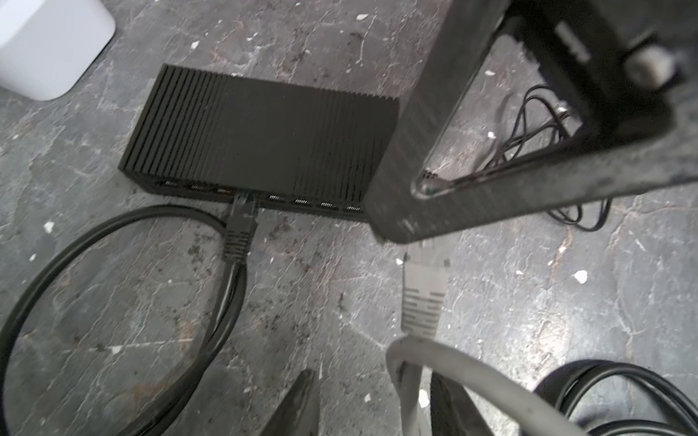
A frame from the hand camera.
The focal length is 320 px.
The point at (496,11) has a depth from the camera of 5.9cm.
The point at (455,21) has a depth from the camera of 6.3cm.
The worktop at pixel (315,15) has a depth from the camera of 24.1cm.
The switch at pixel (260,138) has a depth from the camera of 17.7cm.
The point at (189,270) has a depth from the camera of 18.1cm.
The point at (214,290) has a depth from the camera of 17.7cm.
